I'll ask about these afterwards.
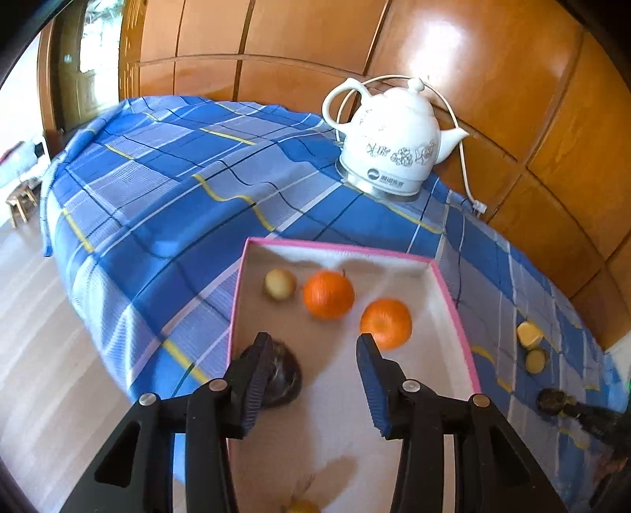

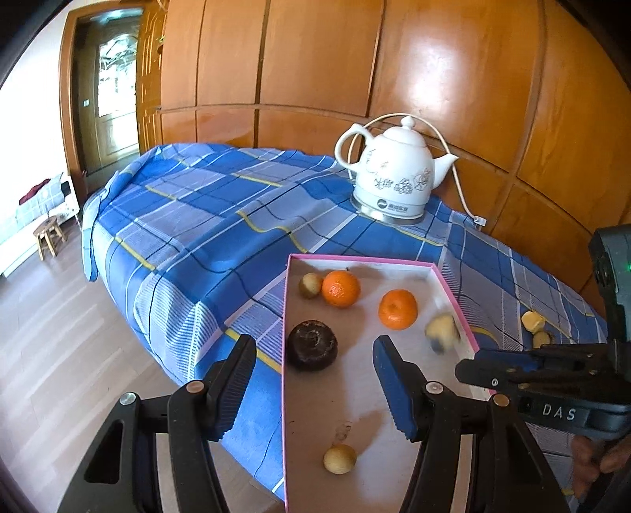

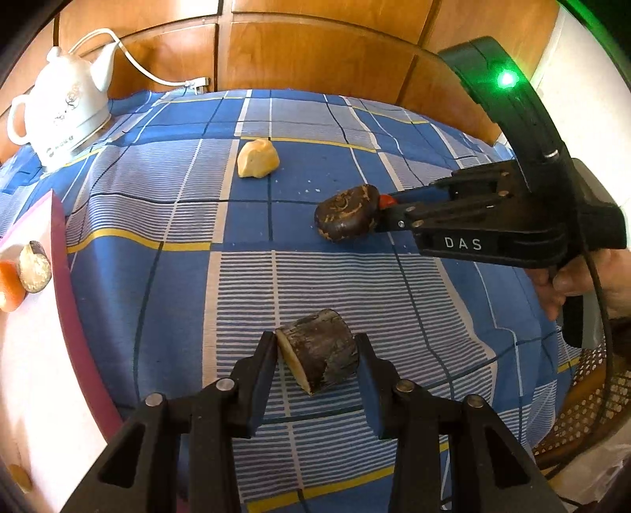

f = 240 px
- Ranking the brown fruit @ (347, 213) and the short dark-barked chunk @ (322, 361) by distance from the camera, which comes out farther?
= brown fruit
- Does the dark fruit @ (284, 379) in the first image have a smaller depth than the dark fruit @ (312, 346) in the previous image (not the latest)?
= yes
